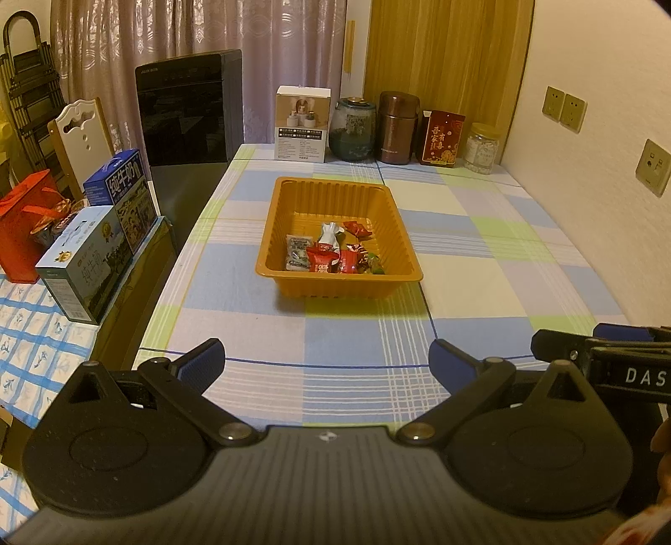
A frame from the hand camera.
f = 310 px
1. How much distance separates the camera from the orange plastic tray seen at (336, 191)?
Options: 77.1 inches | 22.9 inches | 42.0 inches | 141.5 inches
22.9 inches
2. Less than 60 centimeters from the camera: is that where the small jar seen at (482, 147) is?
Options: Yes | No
No
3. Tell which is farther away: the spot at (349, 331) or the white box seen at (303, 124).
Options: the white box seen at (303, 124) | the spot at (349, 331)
the white box seen at (303, 124)
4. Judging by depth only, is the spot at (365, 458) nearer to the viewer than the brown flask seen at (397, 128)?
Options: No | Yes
Yes
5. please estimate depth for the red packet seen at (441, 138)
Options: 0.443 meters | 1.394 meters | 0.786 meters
0.786 meters
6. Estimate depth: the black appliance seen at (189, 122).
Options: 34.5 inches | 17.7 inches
34.5 inches
